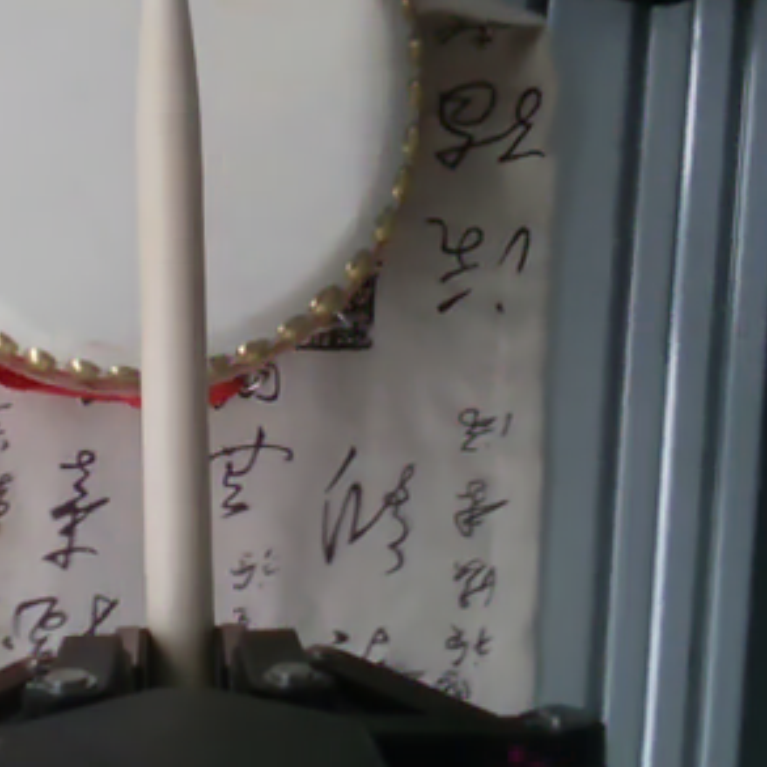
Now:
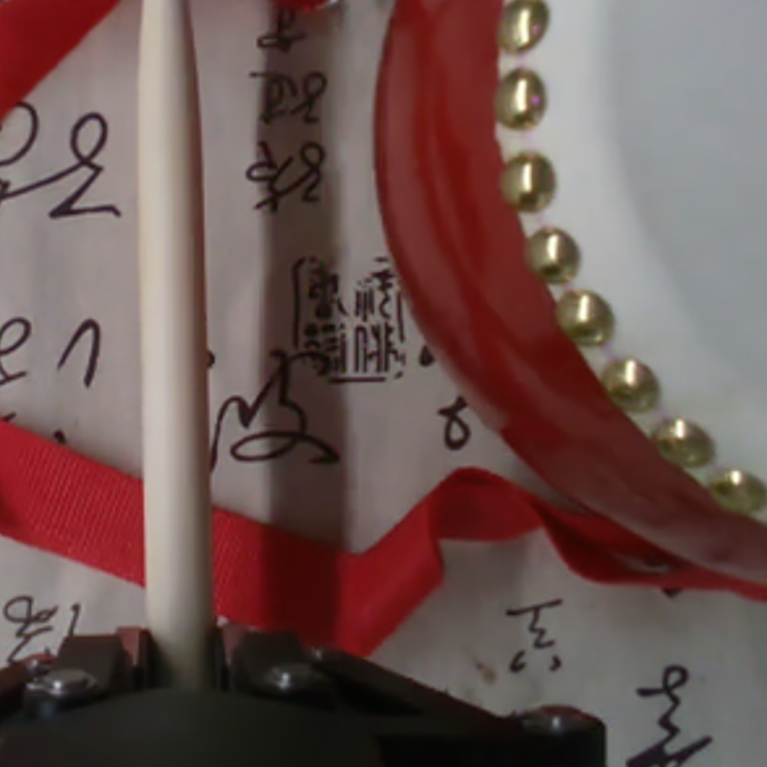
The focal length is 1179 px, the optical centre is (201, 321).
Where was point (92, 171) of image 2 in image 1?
out of view
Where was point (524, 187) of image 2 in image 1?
out of view
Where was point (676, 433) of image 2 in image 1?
out of view
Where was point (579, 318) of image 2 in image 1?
out of view
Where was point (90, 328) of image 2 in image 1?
out of view
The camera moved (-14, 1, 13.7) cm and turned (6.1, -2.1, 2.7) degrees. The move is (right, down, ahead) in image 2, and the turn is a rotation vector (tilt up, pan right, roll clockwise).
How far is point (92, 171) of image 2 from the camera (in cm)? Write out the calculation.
Match in image 1: out of view, so can't triangulate
Estimated depth ≈ 29.6 cm
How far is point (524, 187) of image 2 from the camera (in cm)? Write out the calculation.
Match in image 1: out of view, so can't triangulate
Estimated depth ≈ 19.0 cm
